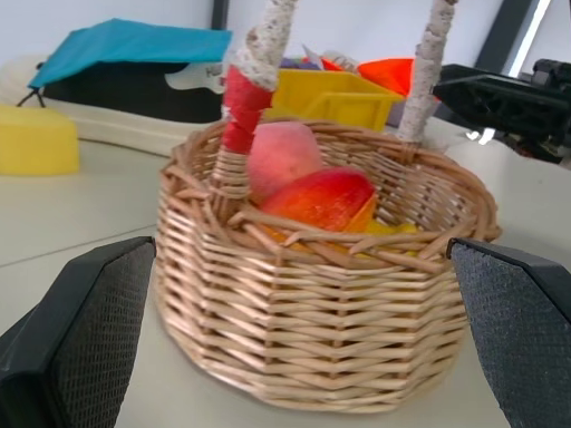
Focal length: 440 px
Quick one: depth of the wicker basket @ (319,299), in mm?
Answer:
183
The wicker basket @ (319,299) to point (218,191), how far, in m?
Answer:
0.062
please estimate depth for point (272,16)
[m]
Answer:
0.160
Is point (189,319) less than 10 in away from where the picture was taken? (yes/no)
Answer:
Yes.
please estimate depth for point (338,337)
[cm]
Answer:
18.9
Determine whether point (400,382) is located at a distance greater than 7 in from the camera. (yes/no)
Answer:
Yes.
